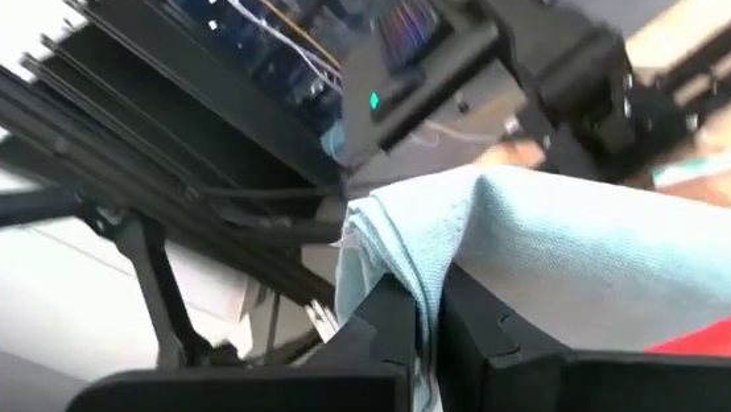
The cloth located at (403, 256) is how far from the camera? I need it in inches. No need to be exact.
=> 3 inches
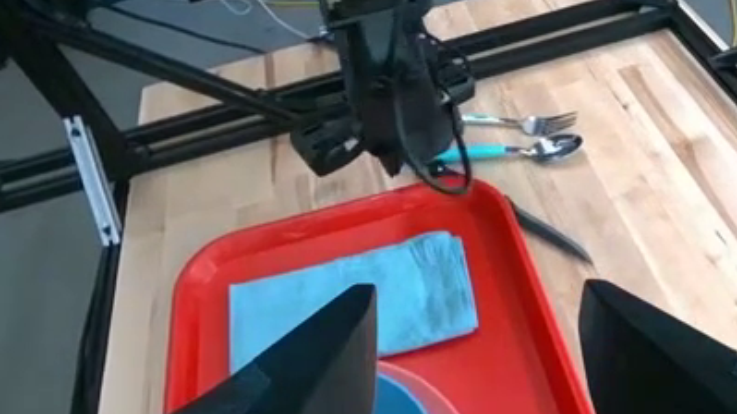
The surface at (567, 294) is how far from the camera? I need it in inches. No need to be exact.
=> 21 inches
